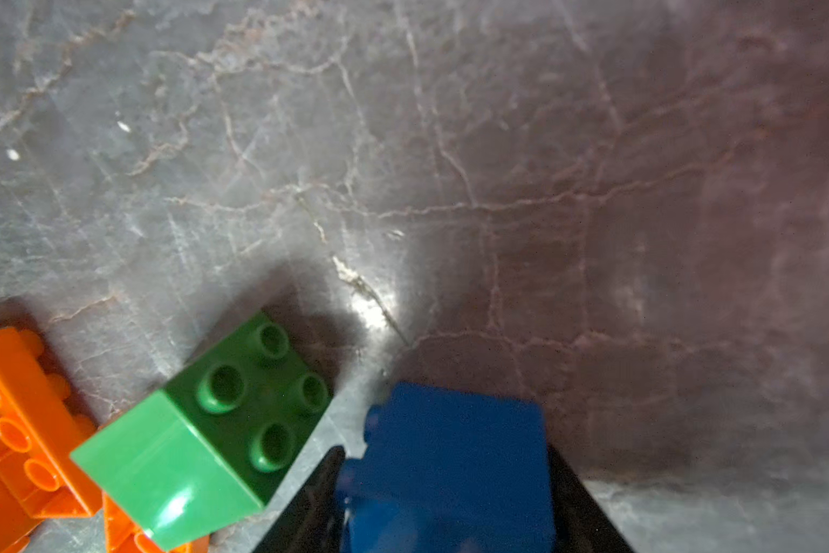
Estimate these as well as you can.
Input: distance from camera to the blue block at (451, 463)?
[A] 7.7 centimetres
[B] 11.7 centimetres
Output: A
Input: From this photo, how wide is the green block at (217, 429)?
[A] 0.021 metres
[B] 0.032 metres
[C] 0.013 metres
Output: B
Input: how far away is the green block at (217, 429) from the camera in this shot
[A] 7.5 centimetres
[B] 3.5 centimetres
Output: A
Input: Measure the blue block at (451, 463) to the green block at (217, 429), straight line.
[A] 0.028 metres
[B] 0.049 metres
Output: B
